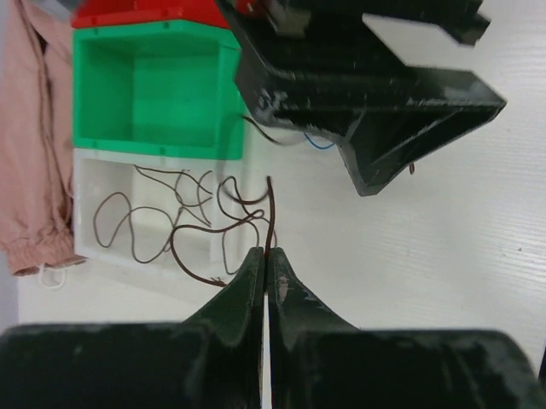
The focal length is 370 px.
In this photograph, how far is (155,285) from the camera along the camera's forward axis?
475 millimetres

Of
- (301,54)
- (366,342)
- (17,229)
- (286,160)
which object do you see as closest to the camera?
(366,342)

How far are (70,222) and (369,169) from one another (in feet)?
1.46

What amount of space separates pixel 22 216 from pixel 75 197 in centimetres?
16.3

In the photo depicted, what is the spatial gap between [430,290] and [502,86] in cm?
18.5

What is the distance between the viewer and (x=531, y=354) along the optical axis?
1.023 feet

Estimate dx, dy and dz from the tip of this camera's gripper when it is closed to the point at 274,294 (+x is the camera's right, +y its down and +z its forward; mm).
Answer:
(3, 3, -57)

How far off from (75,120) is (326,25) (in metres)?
0.36

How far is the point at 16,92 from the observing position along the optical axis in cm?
46.5

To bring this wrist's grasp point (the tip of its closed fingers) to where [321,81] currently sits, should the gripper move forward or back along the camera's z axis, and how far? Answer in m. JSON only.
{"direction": "back", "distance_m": 0.052}

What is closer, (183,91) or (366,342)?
(366,342)

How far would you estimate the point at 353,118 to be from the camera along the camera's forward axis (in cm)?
12.4

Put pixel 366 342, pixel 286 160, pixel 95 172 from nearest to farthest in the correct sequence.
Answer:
pixel 366 342 → pixel 286 160 → pixel 95 172

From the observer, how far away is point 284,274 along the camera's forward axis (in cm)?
10.7

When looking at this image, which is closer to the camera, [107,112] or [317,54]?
[317,54]

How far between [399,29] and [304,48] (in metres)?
0.27

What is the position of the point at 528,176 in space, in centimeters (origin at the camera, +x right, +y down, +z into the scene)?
(20.7, -2.3, 29.7)

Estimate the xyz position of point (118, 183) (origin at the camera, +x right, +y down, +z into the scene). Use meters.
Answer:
(-0.188, -0.025, 0.447)

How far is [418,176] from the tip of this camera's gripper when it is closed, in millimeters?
229

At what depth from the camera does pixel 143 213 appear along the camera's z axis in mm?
466

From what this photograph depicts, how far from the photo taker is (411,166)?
33.1 centimetres

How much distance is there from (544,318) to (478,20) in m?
0.28

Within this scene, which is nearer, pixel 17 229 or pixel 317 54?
pixel 317 54

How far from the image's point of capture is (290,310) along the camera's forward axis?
0.08 m

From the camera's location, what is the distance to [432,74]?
0.13 metres

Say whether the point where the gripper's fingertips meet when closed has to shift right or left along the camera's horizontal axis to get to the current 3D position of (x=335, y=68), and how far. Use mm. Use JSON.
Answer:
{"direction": "right", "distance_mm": 20}

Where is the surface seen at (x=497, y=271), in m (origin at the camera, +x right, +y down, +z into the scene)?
(0.193, 0.057, 0.314)
